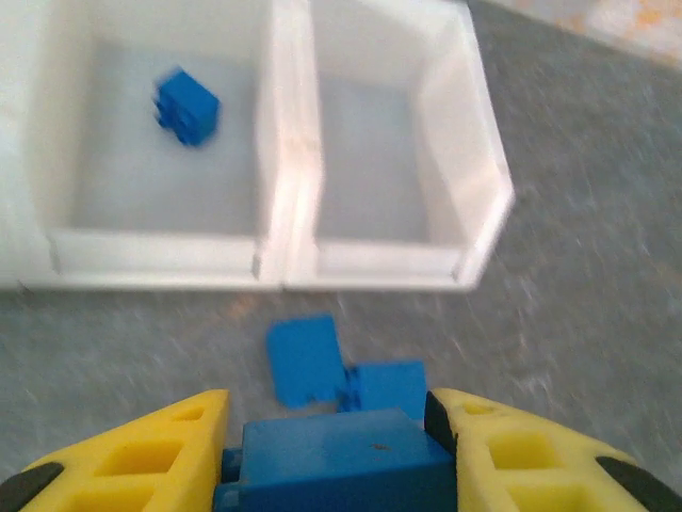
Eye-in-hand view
What is the depth separation between the blue lego at 337,469 and the point at 558,142, the farther of the two, in cm? Just the number. Answer: 30.8
How much distance separates the camera from the containers at 285,160, in cm? Just the number. Answer: 19.3
What is the distance between the camera and the point at 535,319, in cm? Just the number. Answer: 30.5
If I'm looking through this camera, how far away is the point at 460,382, in cm? Just the number. Answer: 27.0
What's nearer the camera in this picture, the point at 159,140 or the point at 279,122? Answer: point at 279,122
Is the point at 91,219 or is the point at 79,477 the farther one from the camera? Answer: point at 91,219
Please give distance of the point at 279,122 from the blue lego at 337,469. Measure in cm. Just the number. Answer: 16.5
